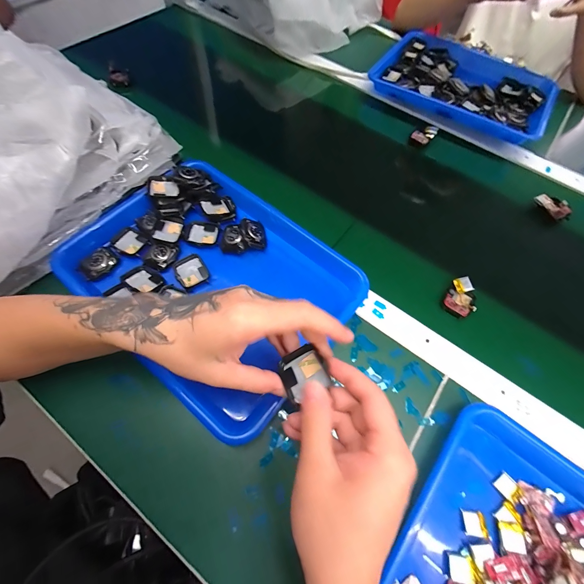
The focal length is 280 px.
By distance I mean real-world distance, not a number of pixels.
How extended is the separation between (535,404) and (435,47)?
71.5cm

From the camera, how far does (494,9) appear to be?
621 mm

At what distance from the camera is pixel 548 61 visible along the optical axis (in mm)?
662

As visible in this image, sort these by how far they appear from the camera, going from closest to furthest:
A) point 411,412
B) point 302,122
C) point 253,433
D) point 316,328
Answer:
point 316,328 < point 253,433 < point 411,412 < point 302,122

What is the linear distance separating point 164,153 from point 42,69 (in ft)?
0.613

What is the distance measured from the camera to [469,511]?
0.277m

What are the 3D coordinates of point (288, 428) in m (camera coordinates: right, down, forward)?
(-0.003, 0.104, 0.217)

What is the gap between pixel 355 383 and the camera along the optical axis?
0.205 m

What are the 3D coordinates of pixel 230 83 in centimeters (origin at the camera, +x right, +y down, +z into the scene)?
(-16.8, -56.7, 77.3)

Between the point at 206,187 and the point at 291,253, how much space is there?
0.154m

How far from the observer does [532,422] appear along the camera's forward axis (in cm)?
31.6

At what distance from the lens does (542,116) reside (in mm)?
507

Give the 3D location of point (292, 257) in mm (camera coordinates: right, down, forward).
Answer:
(0, -48, 393)

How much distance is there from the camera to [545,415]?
321 mm

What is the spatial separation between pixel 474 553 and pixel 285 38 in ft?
2.824

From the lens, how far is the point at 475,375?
0.339 meters

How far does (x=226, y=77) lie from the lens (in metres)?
0.760

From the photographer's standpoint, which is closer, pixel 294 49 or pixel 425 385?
pixel 425 385

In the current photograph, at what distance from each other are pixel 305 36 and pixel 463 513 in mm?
835

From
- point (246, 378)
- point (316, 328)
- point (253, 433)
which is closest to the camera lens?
point (316, 328)

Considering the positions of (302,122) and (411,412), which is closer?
(411,412)

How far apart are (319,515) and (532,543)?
9.65 inches

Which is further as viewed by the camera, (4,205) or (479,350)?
(479,350)
